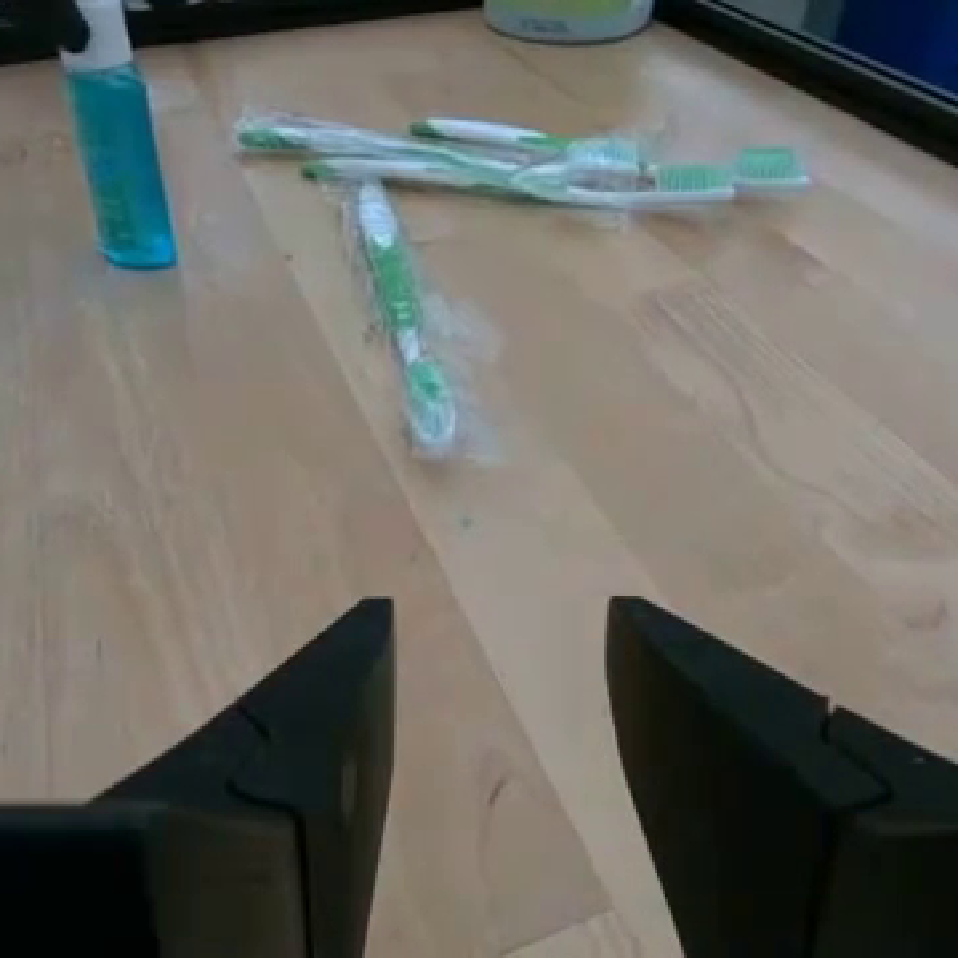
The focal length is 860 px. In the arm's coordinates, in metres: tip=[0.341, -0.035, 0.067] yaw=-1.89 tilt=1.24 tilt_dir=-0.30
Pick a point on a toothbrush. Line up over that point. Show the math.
Toothbrush: at (427, 400)
Spot straight below the gripper: (495, 893)
Error right in the image: about -0.010 m
Error up in the image: about 0.139 m
Image right, in the arm's axes = (cos(yaw), sin(yaw)) = (cos(-1.89), sin(-1.89)) = (-0.314, -0.949)
Image up, in the arm's axes = (-sin(yaw), cos(yaw)) = (0.949, -0.314)
Move = error right * image right + error up * image up = -0.010 * (-0.314, -0.949) + 0.139 * (0.949, -0.314) = (0.135, -0.034) m
Target = tip + move = (0.341, -0.035) + (0.135, -0.034) = (0.476, -0.069) m
Distance to move = sqrt(0.135^2 + (-0.034)^2) = 0.139 m
Lined up to begin with (within 0.02 m)? 0.139 >= 0.02, so no
